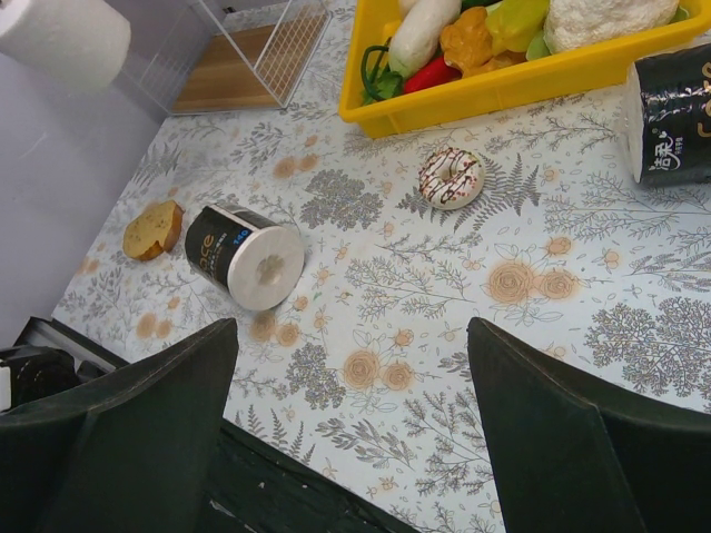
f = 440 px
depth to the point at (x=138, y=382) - 9 centimeters
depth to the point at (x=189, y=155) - 76 centimeters
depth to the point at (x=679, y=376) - 33 centimeters
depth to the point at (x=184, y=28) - 87 centimeters
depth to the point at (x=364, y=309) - 48 centimeters
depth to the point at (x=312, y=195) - 58 centimeters
